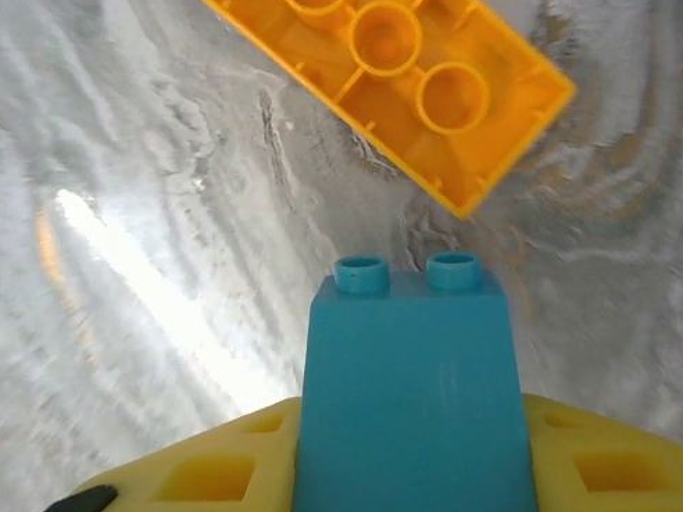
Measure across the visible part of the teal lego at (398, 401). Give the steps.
True span ~ 3.2 cm
Edges: (303, 401), (521, 401)
Span in pixels = 521 - 303 = 218 px
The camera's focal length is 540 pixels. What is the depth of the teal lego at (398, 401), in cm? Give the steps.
Depth = focal length * true span / span in pixels = 540 * 3.2 / 218 = 7.9 cm
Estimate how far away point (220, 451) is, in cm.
7.2
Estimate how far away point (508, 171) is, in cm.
12.2
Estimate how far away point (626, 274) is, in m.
0.127
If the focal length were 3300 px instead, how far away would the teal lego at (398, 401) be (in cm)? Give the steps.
Depth = focal length * true span / span in pixels = 3300 * 3.2 / 218 = 48.4 cm
